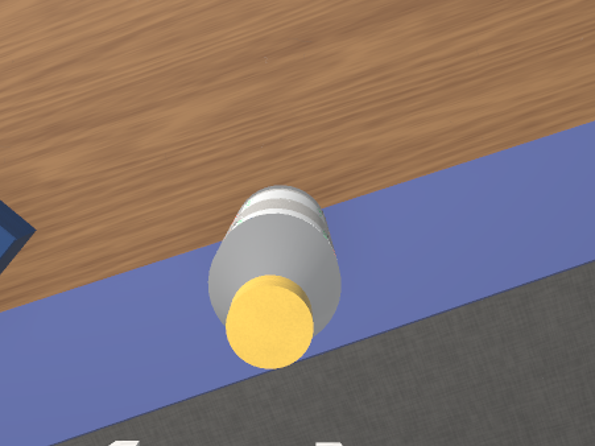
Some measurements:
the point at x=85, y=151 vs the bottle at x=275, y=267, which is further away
the point at x=85, y=151
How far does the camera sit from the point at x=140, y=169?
around 14.3 inches
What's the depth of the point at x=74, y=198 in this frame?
around 14.4 inches
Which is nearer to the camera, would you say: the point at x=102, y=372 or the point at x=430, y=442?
the point at x=102, y=372
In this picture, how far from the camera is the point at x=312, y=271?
around 9.3 inches
